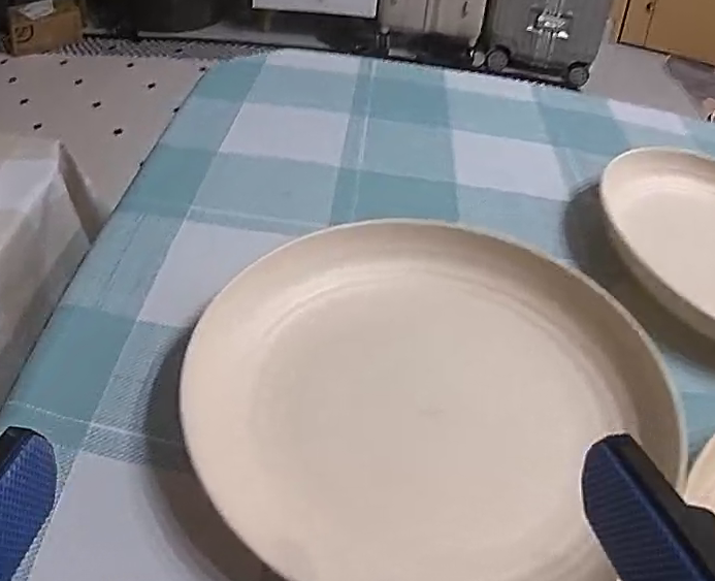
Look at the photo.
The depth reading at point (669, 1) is 2.48 m.
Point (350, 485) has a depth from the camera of 0.25 m.
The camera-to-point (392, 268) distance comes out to 0.35 m.
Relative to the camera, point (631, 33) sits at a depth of 2.61 m.
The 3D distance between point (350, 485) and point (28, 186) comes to 0.45 m.
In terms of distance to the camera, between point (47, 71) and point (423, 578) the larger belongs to point (47, 71).
